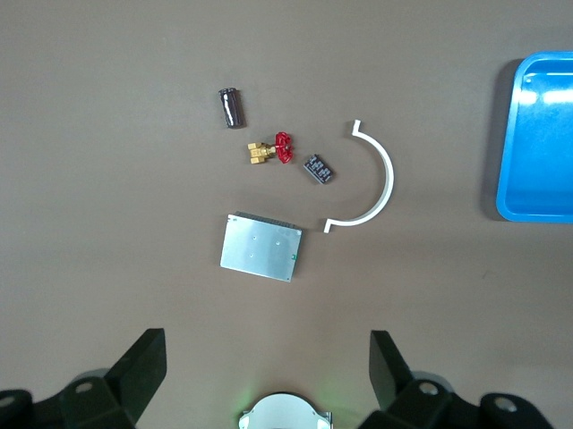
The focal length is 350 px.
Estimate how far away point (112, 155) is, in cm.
62.9
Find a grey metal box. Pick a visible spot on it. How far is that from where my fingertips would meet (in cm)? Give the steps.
Where the fingertips would meet: pixel (267, 349), depth ~ 16.4 cm
Grey metal box: pixel (261, 245), depth ~ 60.8 cm
Forward = object depth - fingertip depth = 60.8 - 16.4 = 44.4 cm
Right of the fingertips ~ -3.8 cm
Down from the fingertips ~ -1.5 cm
Total distance = sqrt(forward**2 + right**2 + down**2) = sqrt(44.4**2 + (-3.8)**2 + (-1.5)**2) = 44.6 cm
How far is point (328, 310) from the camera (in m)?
0.67
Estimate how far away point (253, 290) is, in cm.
66.8
